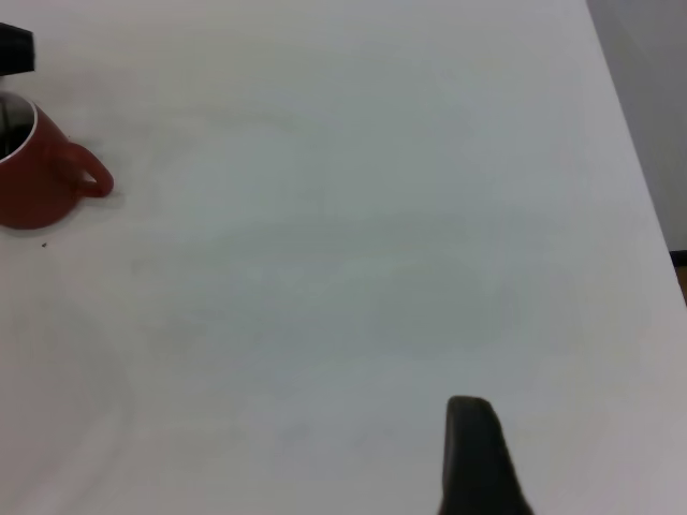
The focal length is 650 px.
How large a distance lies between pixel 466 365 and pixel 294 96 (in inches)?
12.29

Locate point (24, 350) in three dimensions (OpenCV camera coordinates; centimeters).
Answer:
(-24.7, 6.9, 51.9)

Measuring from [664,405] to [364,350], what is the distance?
21.9 centimetres

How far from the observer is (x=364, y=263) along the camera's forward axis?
542 mm

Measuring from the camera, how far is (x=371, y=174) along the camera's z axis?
1.924ft

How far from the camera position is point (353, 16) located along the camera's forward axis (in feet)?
2.25

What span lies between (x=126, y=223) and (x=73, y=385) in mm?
147

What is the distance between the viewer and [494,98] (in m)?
0.62

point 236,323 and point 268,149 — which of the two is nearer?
point 236,323

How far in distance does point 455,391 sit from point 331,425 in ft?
0.31

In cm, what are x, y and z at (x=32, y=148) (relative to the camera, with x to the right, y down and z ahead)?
(-23.3, -8.8, 50.4)

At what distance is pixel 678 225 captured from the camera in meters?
1.06

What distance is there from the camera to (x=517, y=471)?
1.493 feet

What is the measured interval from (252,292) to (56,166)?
188mm

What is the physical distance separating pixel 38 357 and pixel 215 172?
0.706 feet

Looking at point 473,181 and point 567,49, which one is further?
point 567,49

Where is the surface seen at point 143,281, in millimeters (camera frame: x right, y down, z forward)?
(-161, 15, 544)

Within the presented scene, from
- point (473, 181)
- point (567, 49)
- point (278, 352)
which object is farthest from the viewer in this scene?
point (567, 49)

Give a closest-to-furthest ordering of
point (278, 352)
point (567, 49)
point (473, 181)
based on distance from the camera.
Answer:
point (278, 352) < point (473, 181) < point (567, 49)

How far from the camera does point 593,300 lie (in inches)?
20.29

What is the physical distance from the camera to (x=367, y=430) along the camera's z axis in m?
0.47

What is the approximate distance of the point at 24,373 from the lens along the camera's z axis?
51.0 centimetres

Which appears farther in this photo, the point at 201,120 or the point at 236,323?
the point at 201,120
